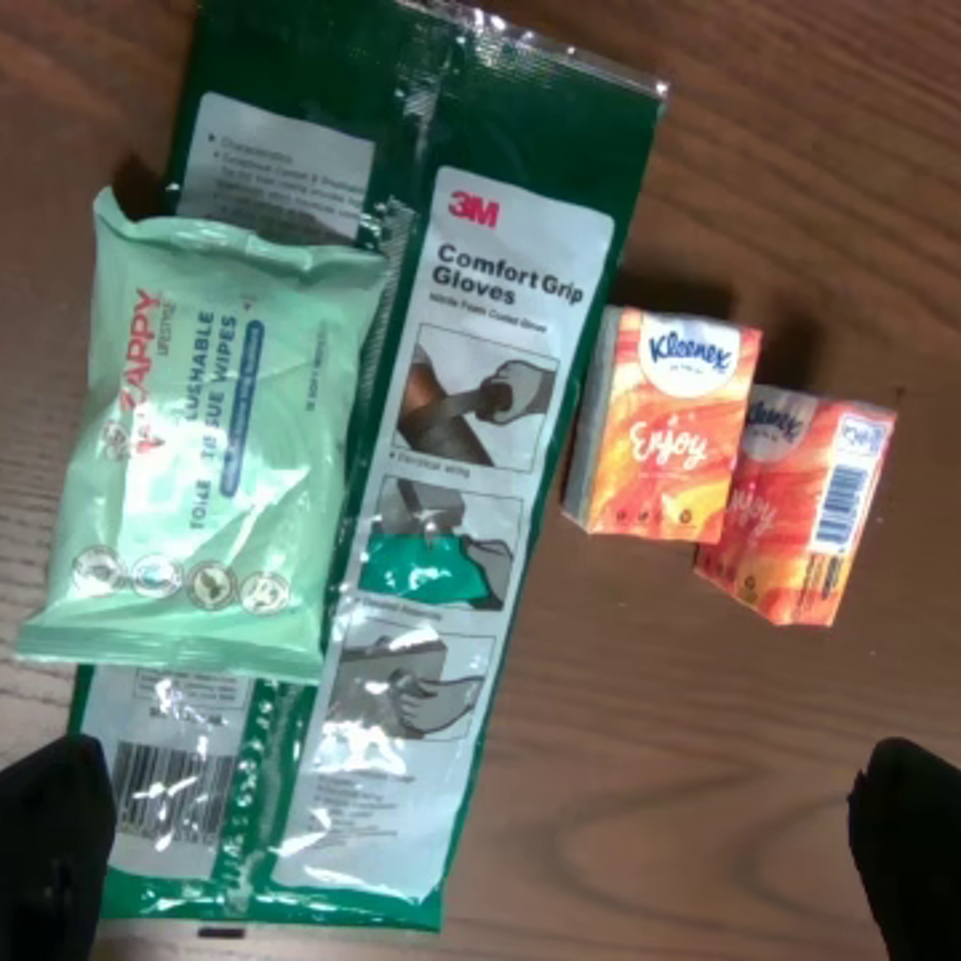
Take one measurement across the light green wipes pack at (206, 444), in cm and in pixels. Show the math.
Actual size: about 12.4 cm
Opposite edges: (168, 665), (244, 231)
Apparent size = sqrt((244 - 168)^2 + (665 - 231)^2) = 441 px
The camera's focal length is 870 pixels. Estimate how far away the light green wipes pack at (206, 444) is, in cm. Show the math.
Depth = focal length * actual size / apparent size = 870 * 12.4 / 441 = 24.5 cm
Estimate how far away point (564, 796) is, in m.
0.33
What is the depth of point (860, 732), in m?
0.37
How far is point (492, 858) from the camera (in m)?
0.33
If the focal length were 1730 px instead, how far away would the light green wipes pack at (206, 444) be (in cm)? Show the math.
Depth = focal length * actual size / apparent size = 1730 * 12.4 / 441 = 48.6 cm
